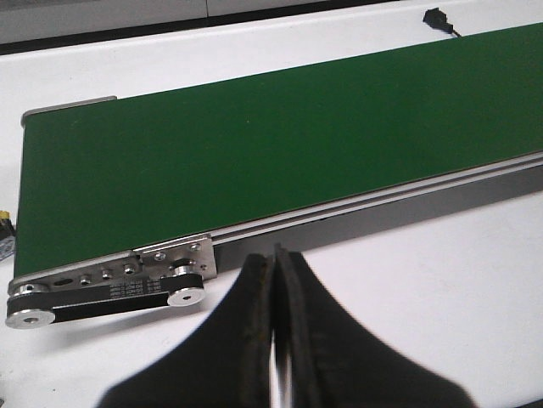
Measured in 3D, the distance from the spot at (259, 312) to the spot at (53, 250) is 24.7 centimeters.
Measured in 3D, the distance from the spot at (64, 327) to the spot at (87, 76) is 29.5 centimeters.
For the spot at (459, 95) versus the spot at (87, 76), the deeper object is the spot at (87, 76).
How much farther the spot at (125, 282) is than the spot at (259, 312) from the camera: 20.1 centimeters.
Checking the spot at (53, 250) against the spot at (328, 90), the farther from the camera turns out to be the spot at (328, 90).
